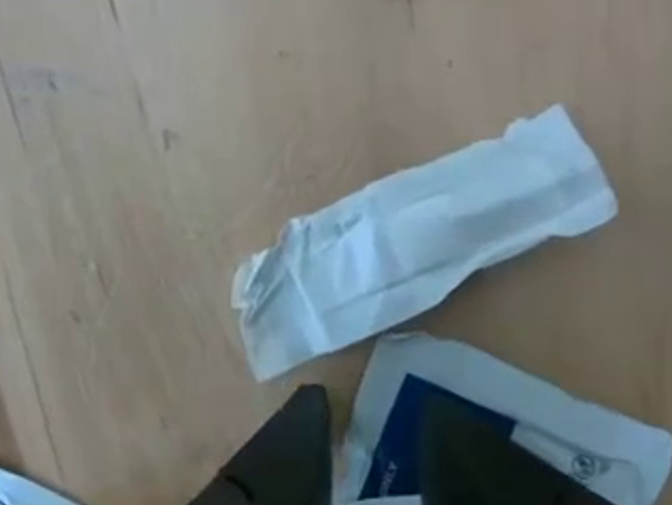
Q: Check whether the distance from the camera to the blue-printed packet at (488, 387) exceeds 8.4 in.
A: no
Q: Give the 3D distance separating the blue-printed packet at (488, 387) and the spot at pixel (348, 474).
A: ~1.0 in
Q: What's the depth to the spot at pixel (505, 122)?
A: ~4.1 in
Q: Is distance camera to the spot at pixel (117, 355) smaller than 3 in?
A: no
